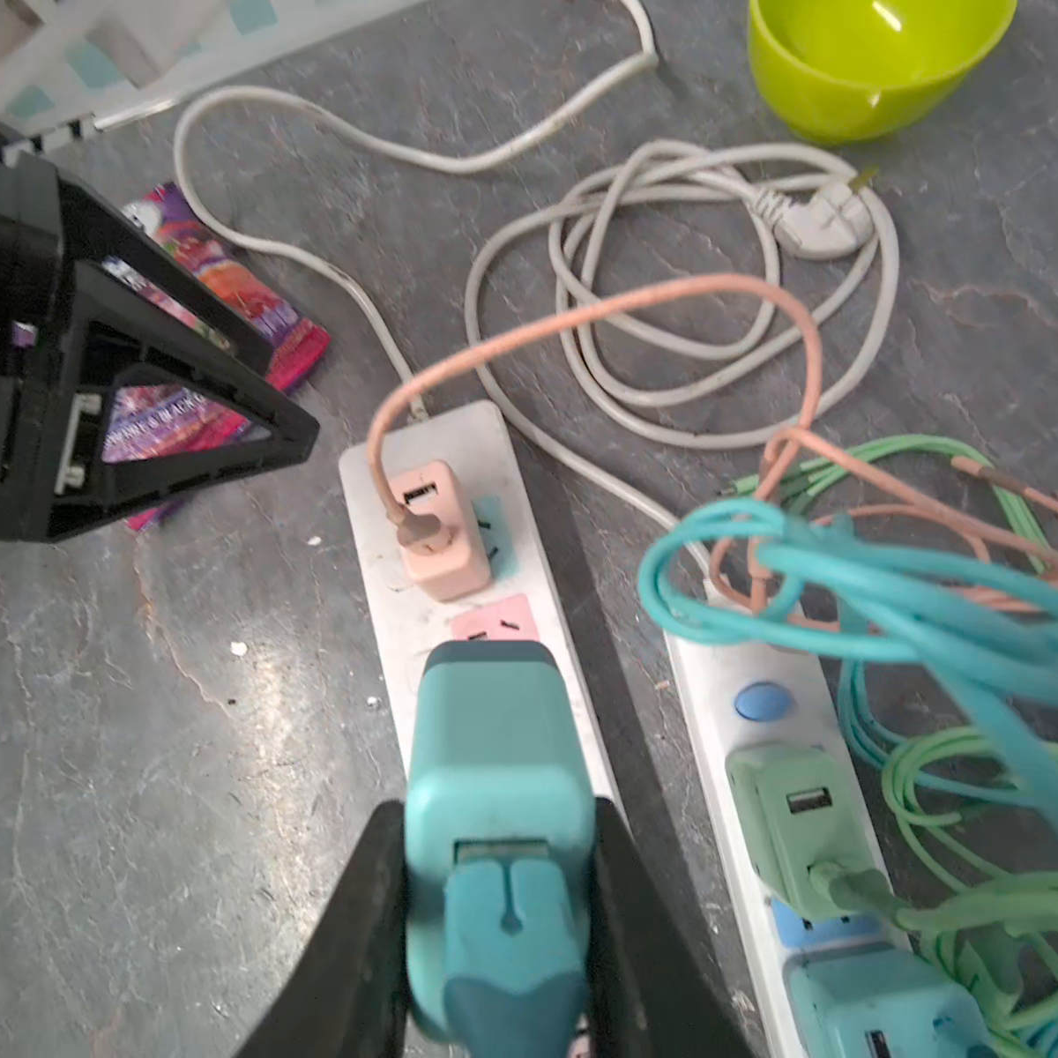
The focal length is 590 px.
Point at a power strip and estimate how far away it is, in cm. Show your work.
Location: (515, 607)
Endpoints: (379, 652), (557, 598)
Span in the image = sqrt((557 - 379)^2 + (652 - 598)^2) = 186 px
True span ≈ 7.8 cm
Distance = focal length * true span / span in the image = 590 * 7.8 / 186 = 24.7 cm
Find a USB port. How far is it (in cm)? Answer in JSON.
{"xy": [815, 799], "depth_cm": 17.8}
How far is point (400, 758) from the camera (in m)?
0.266
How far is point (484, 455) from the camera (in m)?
0.267
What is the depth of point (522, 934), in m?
0.070
